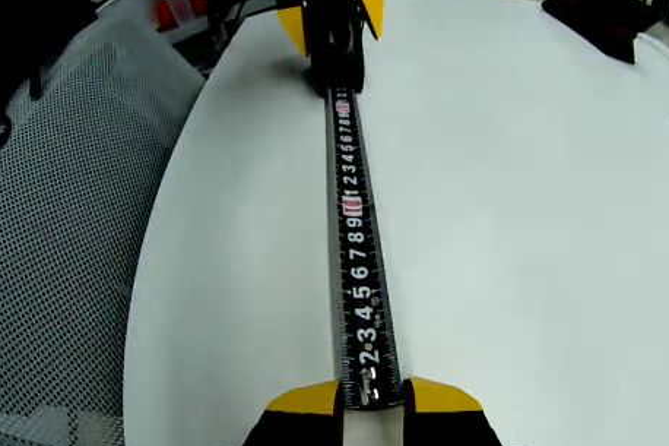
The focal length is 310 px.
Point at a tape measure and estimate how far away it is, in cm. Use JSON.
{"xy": [373, 382], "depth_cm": 11.6}
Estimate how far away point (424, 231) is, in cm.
17.0
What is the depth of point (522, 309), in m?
0.142
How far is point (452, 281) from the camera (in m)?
0.153
